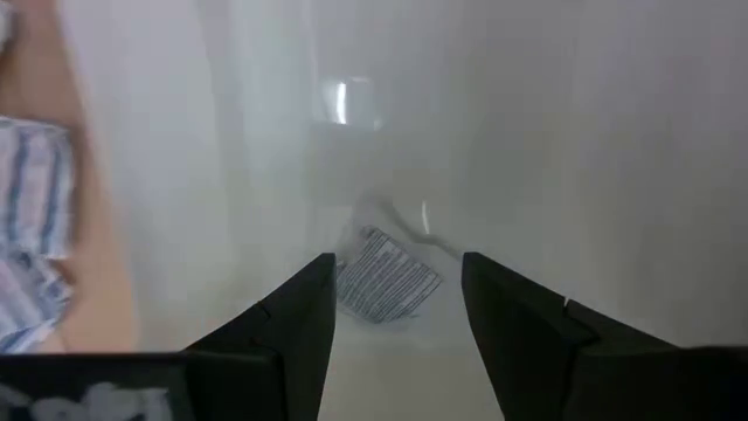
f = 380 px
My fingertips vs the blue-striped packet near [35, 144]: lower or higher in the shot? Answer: The fingertips are lower in the shot.
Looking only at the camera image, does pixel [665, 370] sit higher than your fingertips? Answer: No.
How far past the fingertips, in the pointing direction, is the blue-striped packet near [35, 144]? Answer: 5.3 centimetres from the fingertips.
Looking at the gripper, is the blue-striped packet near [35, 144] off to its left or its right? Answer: Left.
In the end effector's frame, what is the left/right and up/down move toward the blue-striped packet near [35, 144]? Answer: It's 14.3 centimetres left and 2.7 centimetres up in the gripper's frame.
